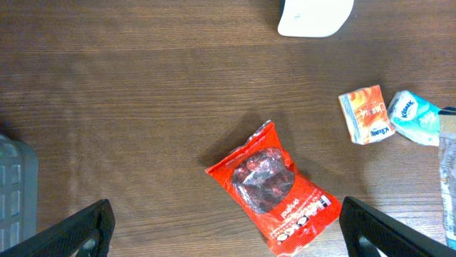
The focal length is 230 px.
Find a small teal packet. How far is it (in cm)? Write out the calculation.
Position in the image: (412, 113)
Endpoints: (408, 137), (426, 101)
Apparent size = sqrt((426 - 408)^2 + (137 - 101)^2) = 40 px
Physical size ≈ 6.1 cm
Depth = focal length * physical size / apparent size = 230 * 6.1 / 40 = 35.1 cm
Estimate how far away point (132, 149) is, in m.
0.334
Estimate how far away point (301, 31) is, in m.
0.345
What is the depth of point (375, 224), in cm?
7.5
